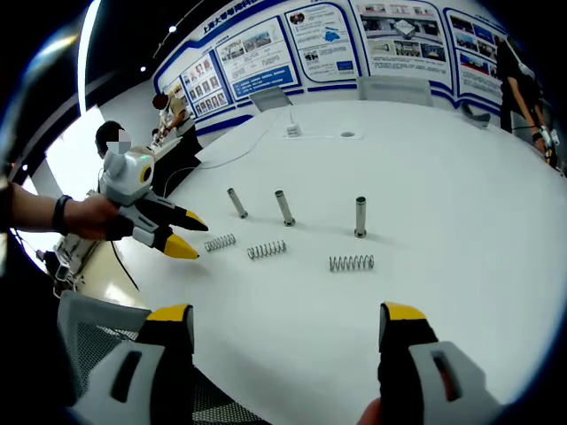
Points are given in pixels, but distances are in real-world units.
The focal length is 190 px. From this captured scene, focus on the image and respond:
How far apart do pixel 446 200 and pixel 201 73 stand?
358.0 centimetres

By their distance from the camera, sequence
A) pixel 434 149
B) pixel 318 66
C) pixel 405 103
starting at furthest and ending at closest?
pixel 318 66, pixel 405 103, pixel 434 149

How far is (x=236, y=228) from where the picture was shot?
30.6 cm

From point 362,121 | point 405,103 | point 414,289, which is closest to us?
point 414,289

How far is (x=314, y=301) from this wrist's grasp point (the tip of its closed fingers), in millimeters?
70

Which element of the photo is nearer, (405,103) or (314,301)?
(314,301)

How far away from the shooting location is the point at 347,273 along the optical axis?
0.651 feet

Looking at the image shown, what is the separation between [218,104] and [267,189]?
3.14 metres

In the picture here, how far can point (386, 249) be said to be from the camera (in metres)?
0.20

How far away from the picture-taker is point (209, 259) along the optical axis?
10.64 inches

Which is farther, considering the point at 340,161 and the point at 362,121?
the point at 362,121

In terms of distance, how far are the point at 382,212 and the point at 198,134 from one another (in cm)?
408.2

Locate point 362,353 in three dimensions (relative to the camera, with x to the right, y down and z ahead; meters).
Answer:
(0.070, 0.125, 0.130)

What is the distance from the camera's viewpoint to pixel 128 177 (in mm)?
169

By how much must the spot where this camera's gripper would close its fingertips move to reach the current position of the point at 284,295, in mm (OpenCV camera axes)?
(-7, 25, 75)

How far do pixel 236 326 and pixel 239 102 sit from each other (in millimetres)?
3034

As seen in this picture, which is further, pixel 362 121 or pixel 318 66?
pixel 318 66

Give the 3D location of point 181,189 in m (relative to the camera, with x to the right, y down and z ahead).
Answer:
(-0.342, -0.097, 0.527)

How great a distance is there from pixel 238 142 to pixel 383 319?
748mm

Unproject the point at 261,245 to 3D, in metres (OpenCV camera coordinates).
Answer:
(-0.034, 0.036, 0.249)

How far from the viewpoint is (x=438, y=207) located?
0.22 m

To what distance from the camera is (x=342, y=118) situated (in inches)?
24.08

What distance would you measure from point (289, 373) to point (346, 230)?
18.8 cm

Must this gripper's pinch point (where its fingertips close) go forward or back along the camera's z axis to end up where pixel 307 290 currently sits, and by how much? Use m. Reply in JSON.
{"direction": "forward", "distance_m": 0.071}

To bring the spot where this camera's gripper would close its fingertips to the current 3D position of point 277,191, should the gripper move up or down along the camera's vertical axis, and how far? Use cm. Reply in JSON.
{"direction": "up", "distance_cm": 9.8}

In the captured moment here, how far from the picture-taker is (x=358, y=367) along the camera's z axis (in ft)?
0.40

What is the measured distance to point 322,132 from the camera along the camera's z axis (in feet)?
1.74
